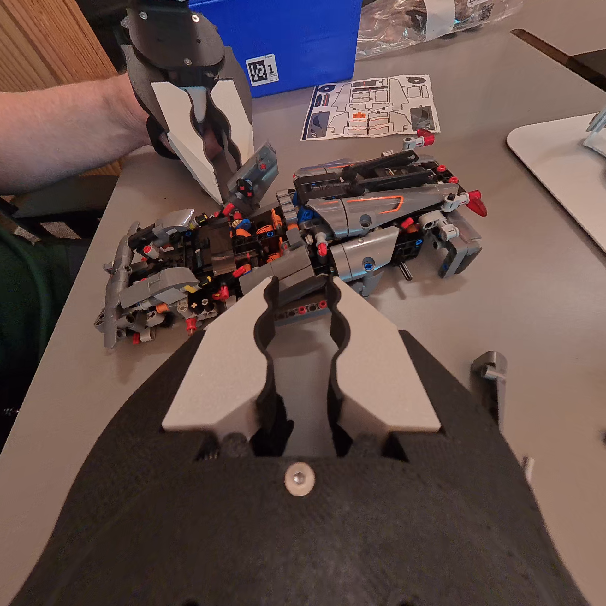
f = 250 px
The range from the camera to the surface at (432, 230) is 18.7 cm.
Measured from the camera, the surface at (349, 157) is 28.5 cm away.
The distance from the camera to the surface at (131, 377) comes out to 18.6 cm.
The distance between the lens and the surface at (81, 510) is 4.8 cm.
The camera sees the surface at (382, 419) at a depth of 6.4 cm.
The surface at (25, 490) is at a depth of 15.7 cm.
